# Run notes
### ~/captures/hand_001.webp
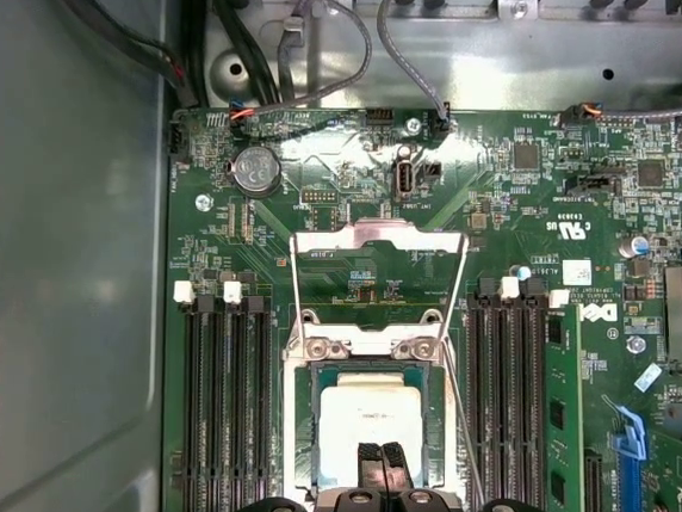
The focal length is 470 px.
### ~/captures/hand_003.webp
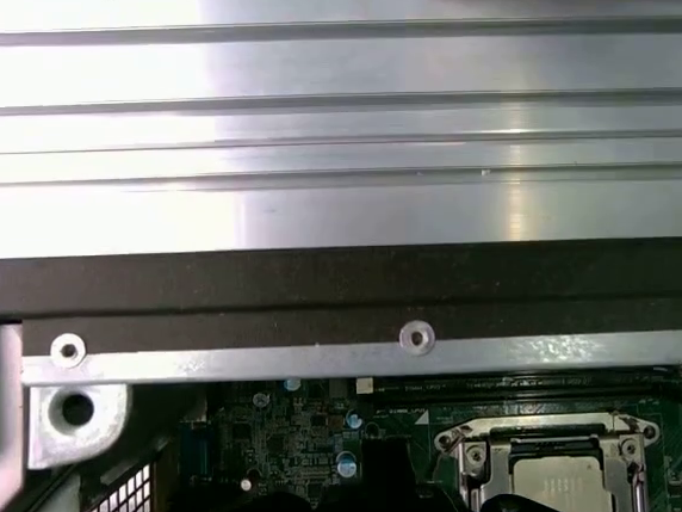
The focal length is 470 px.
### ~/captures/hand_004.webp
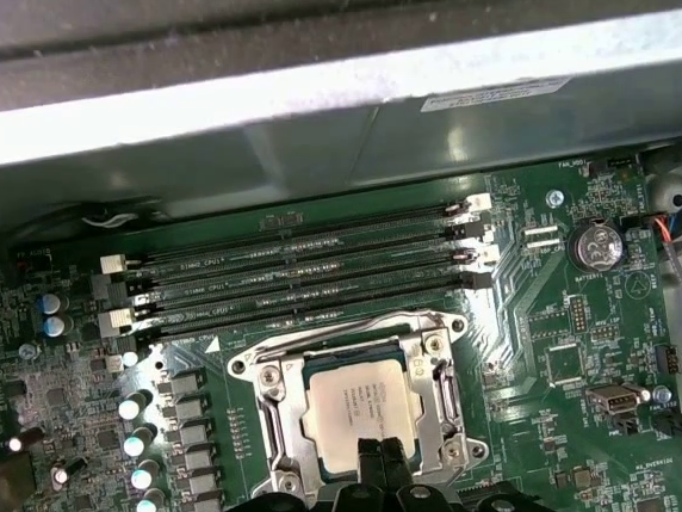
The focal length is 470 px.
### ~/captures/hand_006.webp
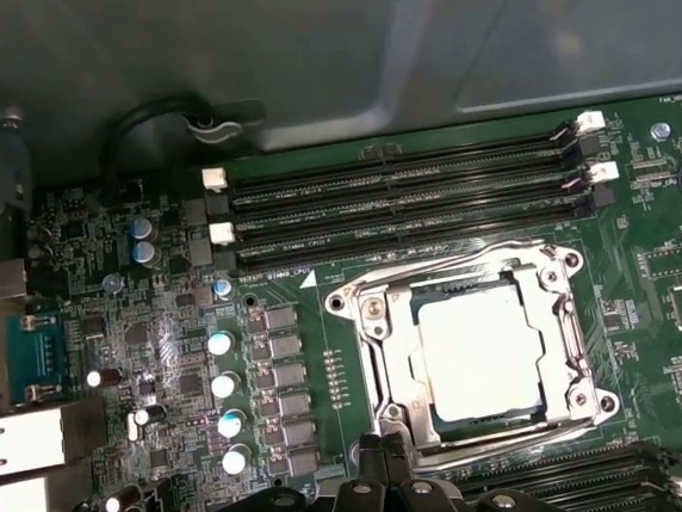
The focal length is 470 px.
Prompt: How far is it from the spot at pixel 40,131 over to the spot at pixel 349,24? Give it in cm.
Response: I get 10.0 cm.

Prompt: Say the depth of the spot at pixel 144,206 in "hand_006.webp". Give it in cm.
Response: The camera is 18.3 cm from the spot at pixel 144,206 in "hand_006.webp".

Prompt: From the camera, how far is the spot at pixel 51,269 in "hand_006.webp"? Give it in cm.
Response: The depth is 16.9 cm.

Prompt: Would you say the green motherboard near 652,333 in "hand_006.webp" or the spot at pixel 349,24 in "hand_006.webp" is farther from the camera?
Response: I think the green motherboard near 652,333 in "hand_006.webp".

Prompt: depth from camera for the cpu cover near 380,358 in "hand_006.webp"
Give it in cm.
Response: It's roughly 17.1 cm from the lens.

